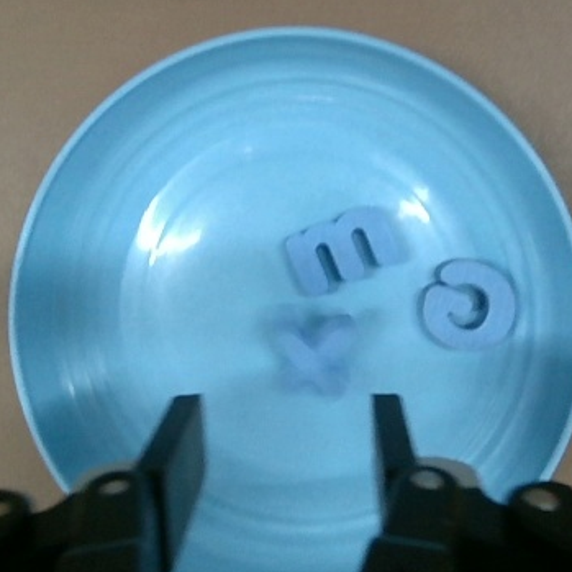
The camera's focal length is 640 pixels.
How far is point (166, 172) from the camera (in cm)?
24.7
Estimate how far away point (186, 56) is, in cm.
22.3
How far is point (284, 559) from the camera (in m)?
0.232
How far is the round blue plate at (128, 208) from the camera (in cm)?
22.4
